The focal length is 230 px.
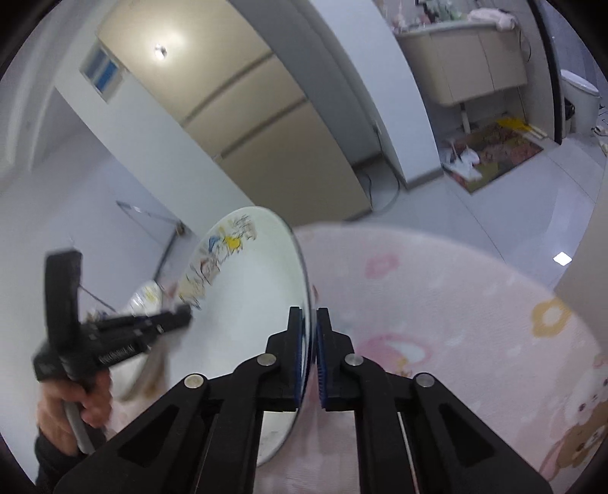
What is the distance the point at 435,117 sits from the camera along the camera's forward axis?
121.0cm

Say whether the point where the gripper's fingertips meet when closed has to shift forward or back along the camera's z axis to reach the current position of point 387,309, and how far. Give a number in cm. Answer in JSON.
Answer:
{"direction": "forward", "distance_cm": 2.9}

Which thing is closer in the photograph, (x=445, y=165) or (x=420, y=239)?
(x=420, y=239)

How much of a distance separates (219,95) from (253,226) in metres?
0.896

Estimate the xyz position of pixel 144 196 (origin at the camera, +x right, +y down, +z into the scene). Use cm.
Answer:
(-227.7, -82.9, 273.2)

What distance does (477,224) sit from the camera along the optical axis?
2.800 feet

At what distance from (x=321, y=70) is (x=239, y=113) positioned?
683 millimetres

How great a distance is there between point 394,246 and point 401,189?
4.012 feet

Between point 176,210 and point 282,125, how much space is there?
1.371 metres

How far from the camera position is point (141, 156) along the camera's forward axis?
1.365 meters

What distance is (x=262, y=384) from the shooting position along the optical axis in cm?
6.9

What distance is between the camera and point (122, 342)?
0.139 m

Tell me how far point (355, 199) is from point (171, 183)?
55.52 inches

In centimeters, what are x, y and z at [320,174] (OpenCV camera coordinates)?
(8.6, -37.6, 106.9)

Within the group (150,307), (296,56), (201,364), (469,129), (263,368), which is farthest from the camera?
(469,129)

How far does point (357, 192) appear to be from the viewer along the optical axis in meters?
1.151

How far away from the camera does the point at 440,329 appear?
0.418 feet

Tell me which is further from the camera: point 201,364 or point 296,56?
point 296,56

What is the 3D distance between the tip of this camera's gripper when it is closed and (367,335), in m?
0.056

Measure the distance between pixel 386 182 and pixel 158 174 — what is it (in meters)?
1.678

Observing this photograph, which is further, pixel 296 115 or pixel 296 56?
pixel 296 56

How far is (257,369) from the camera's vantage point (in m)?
0.072

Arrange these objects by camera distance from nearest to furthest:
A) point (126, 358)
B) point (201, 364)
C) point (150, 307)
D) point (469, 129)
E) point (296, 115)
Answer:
point (126, 358) → point (201, 364) → point (150, 307) → point (296, 115) → point (469, 129)

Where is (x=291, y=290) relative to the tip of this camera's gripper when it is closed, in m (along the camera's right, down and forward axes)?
(-0.009, -0.012, 0.026)

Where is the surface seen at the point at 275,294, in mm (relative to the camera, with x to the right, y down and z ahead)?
(-20, 29, 165)

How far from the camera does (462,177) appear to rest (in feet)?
3.359

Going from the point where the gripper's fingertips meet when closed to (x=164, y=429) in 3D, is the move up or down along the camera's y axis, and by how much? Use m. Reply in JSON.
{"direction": "down", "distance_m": 0.017}
